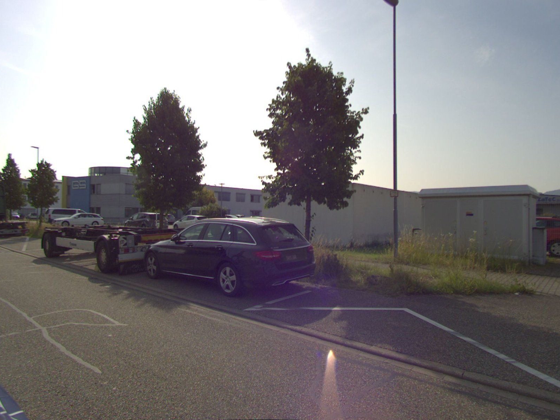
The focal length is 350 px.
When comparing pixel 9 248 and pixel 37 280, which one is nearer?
pixel 37 280

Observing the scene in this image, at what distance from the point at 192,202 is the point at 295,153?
5739mm

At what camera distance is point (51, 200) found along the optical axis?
2421 cm

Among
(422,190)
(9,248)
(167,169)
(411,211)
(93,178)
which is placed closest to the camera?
(422,190)

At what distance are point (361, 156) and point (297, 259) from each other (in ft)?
12.3

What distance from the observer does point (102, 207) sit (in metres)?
49.6

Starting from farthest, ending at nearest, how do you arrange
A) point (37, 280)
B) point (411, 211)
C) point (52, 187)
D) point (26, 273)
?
point (52, 187), point (411, 211), point (26, 273), point (37, 280)

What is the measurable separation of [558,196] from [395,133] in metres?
5.82

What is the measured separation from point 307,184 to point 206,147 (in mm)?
6497

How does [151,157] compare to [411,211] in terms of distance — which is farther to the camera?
[411,211]

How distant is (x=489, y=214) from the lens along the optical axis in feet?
35.1

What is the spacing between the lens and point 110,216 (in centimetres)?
4877

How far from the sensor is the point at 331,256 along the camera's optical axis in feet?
26.9

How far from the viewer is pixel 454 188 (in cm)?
1127

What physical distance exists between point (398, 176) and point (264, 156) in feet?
15.2

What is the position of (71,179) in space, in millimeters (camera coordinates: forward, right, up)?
(52617, -32161, 4615)

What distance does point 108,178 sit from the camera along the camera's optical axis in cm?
4917

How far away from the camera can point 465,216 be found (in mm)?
11098

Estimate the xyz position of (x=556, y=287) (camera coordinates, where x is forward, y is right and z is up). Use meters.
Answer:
(7.31, 5.57, -1.52)

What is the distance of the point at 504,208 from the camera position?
10432 mm

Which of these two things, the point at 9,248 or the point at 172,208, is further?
the point at 9,248

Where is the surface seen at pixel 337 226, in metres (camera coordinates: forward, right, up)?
(17.01, 2.79, -0.78)

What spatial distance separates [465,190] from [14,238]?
1039 inches
